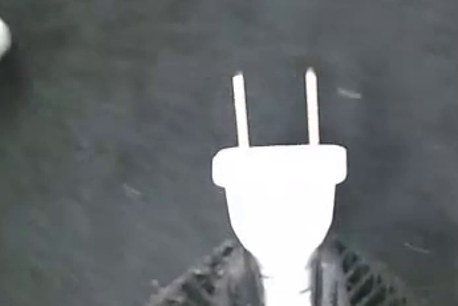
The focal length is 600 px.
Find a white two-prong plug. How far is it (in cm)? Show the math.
Position in the image: (279, 186)
Opposite edges: (227, 204), (333, 204)
Apparent span = 333 − 227 = 106 px
True span ≈ 2.0 cm
Depth = focal length × true span / apparent span = 600 × 2.0 / 106 = 11.3 cm
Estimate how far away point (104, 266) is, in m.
0.136
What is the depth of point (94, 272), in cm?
13.7
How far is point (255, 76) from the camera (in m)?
0.125
